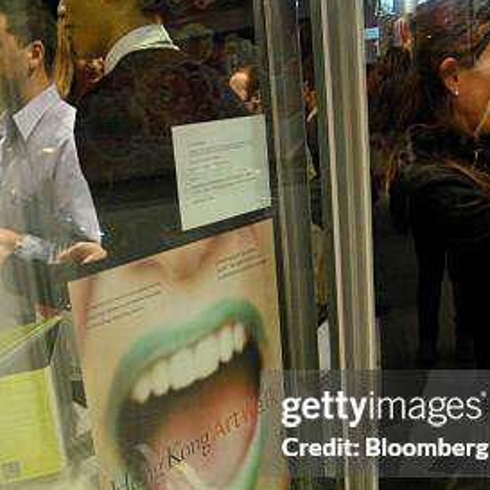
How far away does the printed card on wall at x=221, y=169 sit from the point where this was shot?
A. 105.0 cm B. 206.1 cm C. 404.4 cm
A
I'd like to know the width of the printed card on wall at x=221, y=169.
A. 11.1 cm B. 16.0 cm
B
